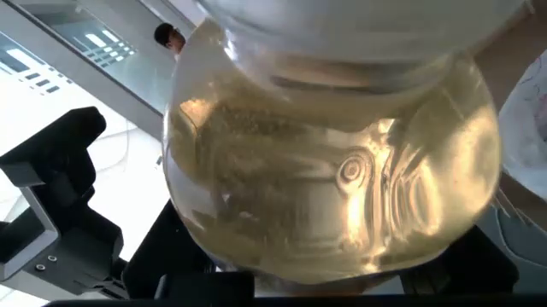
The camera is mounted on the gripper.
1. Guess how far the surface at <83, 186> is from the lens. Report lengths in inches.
Somewhere near 9.8 inches.
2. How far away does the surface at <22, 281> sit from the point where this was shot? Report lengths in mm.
Depth: 257 millimetres.
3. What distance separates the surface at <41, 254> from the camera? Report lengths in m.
Its depth is about 0.245 metres.
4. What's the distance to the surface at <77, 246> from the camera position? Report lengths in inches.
Close to 10.1 inches.
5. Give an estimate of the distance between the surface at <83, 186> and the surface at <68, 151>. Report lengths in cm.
The distance is about 4.0 centimetres.
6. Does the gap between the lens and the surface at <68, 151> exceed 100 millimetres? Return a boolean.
true
